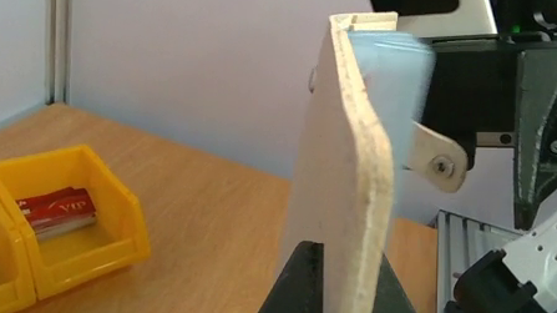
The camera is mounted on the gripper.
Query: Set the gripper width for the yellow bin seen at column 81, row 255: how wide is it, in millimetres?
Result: 120 millimetres
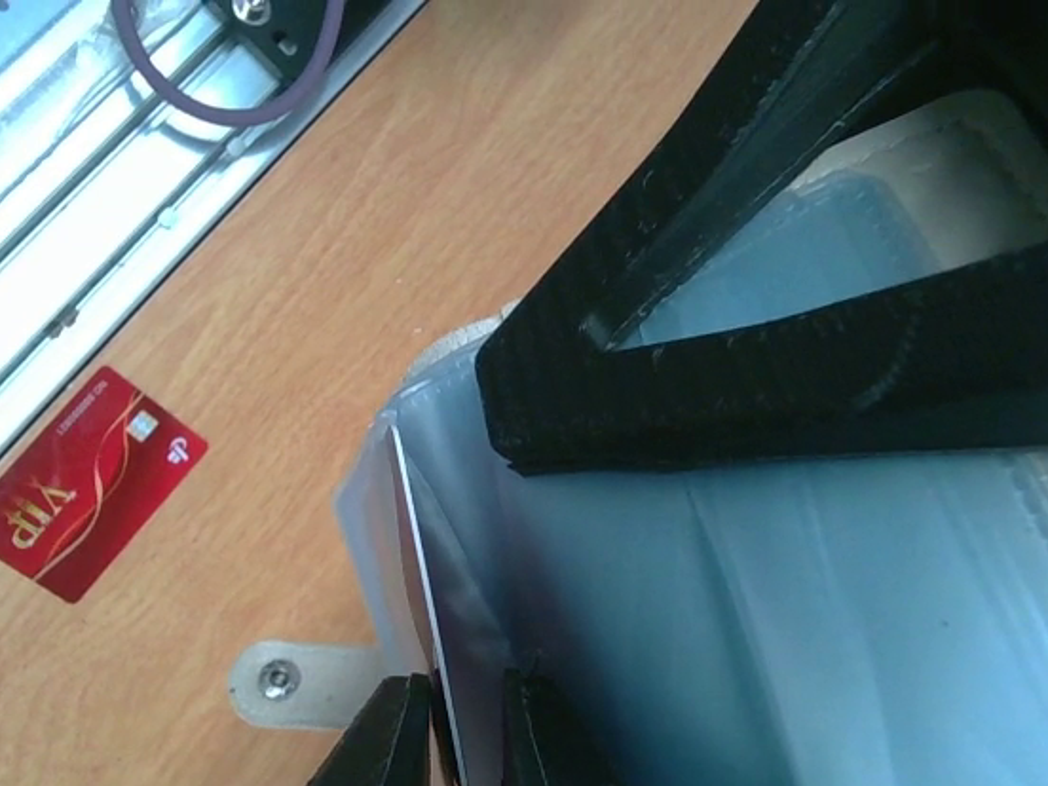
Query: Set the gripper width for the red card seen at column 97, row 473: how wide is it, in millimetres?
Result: 52 millimetres
